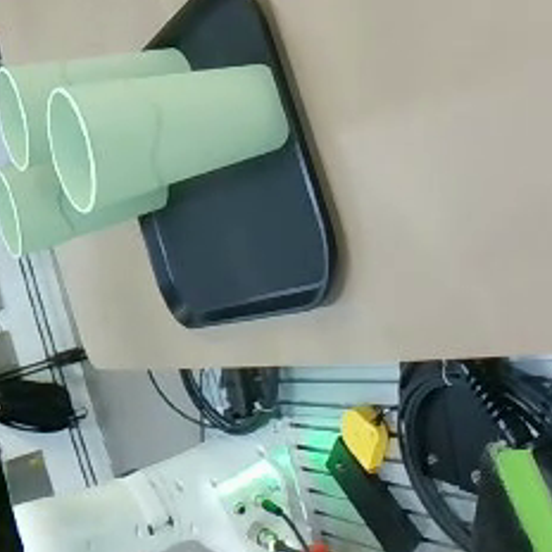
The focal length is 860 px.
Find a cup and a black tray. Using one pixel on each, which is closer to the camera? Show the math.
Cup: pixel (124, 139), depth ≈ 54.7 cm
Black tray: pixel (241, 241), depth ≈ 73.4 cm
Compare the depths: 54.7 < 73.4
Closer to the camera: cup
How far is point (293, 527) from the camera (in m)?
1.044
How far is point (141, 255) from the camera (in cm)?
95.4
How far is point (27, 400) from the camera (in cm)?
420.3
